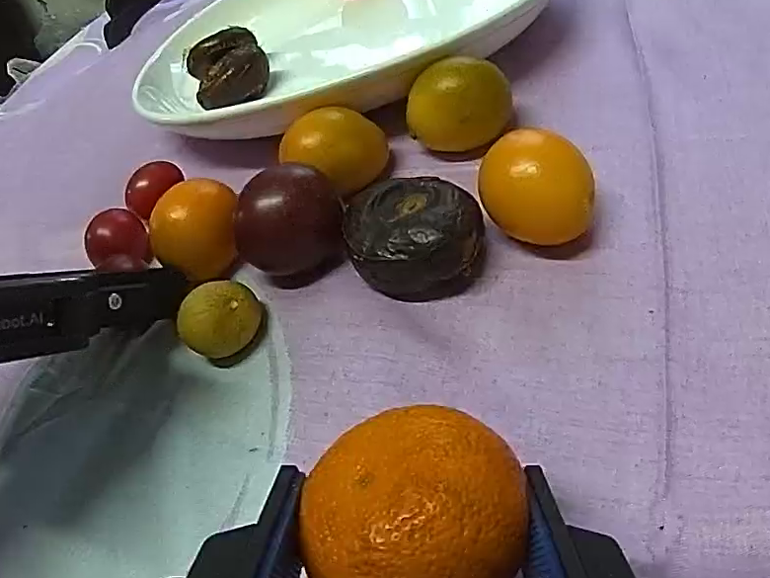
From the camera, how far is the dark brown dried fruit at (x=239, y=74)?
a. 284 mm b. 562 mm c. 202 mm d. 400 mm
a. 284 mm

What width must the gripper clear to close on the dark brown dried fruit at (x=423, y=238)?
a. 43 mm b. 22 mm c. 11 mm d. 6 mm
a. 43 mm

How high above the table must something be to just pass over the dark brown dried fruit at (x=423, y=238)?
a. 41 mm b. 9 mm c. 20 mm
c. 20 mm

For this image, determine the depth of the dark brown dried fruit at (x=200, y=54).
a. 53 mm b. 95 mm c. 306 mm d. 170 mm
c. 306 mm

